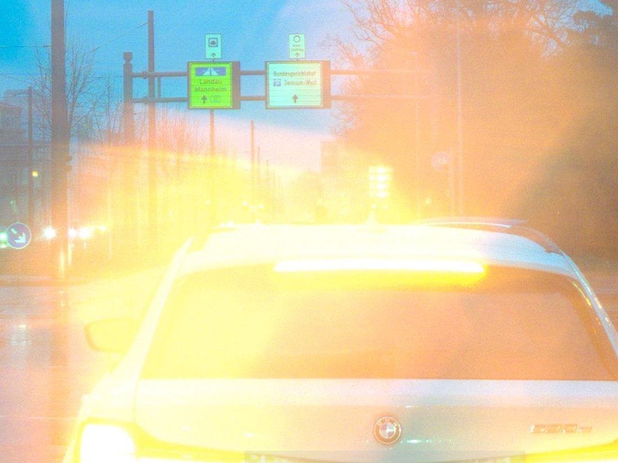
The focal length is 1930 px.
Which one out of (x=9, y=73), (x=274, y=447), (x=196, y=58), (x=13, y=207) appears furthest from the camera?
(x=196, y=58)

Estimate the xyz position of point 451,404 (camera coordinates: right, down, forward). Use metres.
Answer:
(0.36, 0.43, 4.86)

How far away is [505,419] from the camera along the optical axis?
4.84m

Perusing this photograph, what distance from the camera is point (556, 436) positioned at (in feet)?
16.0

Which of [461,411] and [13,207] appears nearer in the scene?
[461,411]

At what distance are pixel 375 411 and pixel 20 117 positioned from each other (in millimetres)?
45124

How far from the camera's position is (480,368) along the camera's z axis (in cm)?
488

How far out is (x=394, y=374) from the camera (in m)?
4.89

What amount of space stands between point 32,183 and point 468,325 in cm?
4056

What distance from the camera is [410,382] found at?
490cm

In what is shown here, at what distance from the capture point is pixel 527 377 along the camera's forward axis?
16.1 feet

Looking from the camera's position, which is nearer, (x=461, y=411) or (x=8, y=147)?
(x=461, y=411)

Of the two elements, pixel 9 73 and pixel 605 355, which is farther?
pixel 9 73

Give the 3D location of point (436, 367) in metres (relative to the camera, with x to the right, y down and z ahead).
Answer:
(0.32, 0.34, 4.89)

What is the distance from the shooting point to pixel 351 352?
4924 mm

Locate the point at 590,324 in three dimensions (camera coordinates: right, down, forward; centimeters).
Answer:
(71, 23, 489)

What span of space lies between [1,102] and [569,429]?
4074 centimetres

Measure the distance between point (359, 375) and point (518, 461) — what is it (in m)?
0.45

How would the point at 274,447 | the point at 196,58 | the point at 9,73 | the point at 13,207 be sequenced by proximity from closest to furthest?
the point at 274,447, the point at 13,207, the point at 9,73, the point at 196,58

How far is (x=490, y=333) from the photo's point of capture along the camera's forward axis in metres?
4.90

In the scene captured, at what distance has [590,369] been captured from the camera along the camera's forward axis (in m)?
4.94

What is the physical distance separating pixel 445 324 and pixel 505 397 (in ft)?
0.78

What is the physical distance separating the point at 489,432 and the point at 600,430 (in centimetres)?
28
